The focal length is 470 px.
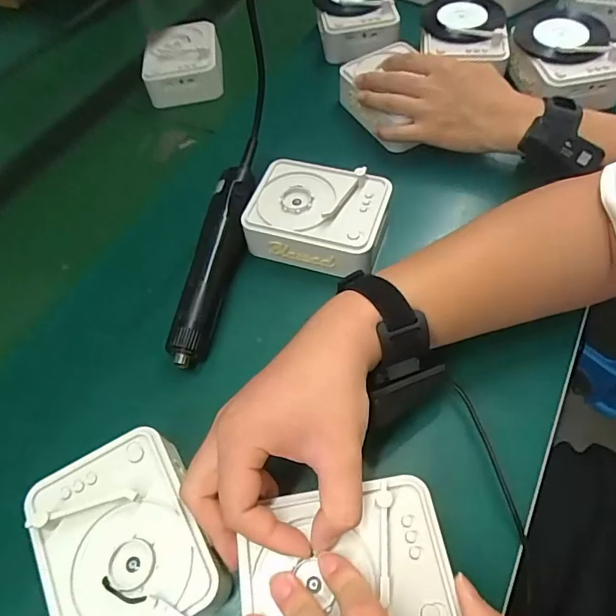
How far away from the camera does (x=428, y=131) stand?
1.620 feet

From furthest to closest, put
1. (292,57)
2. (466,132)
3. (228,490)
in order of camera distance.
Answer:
(292,57) → (466,132) → (228,490)

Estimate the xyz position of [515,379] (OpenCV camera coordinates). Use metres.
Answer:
(0.169, 0.058, 0.386)

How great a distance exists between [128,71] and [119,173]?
0.481ft

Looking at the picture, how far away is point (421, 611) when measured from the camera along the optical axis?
27.3 centimetres

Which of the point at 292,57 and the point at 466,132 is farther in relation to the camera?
the point at 292,57

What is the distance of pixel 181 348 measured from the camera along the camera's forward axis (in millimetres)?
390

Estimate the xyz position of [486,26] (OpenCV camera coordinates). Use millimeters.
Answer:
(208, -328, 552)

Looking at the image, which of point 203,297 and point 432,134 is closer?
point 203,297

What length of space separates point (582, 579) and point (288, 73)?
1.943ft

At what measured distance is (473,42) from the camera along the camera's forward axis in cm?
54.9

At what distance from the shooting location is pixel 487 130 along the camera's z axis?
477 mm

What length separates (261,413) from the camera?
10.90 inches

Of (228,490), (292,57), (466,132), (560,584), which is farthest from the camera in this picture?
(292,57)

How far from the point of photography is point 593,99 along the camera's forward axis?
1.706 feet

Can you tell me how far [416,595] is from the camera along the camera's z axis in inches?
10.91

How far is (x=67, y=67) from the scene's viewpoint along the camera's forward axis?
0.804 metres

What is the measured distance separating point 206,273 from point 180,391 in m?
0.104

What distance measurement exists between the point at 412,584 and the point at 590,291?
25.4cm

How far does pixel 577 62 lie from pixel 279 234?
15.05 inches

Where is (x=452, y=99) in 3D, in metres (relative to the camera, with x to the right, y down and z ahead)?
(0.145, -0.209, 0.474)

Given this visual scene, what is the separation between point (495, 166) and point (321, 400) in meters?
0.351

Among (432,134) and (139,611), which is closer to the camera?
(139,611)
